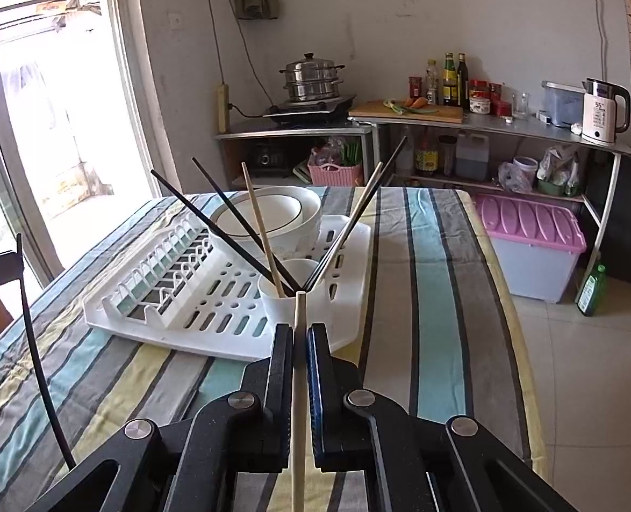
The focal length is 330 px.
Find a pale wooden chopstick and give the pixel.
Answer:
(297,428)

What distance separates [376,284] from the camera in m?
0.405

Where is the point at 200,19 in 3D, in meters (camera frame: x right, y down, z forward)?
(-0.505, -1.082, 1.156)

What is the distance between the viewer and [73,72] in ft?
6.502

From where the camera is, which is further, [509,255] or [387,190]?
[509,255]

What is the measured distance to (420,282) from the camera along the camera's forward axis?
15.76 inches

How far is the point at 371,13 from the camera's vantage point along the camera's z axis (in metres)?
1.280

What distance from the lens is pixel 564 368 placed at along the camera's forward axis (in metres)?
0.920

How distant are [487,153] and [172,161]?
138.3cm

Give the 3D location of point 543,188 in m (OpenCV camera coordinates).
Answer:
(1.049, -0.301, 1.231)

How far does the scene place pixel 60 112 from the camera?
2004 millimetres

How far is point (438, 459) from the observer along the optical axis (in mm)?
63

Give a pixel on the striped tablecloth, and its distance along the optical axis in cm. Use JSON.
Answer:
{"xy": [438, 299], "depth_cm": 36.9}

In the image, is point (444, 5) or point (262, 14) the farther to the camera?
point (262, 14)

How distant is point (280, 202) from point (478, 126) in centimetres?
90.1

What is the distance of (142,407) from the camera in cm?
27.6

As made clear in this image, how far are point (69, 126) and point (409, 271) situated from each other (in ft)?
10.244

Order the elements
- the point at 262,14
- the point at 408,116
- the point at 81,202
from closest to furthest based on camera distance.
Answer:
1. the point at 408,116
2. the point at 262,14
3. the point at 81,202

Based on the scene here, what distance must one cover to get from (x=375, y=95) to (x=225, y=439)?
1.704 m
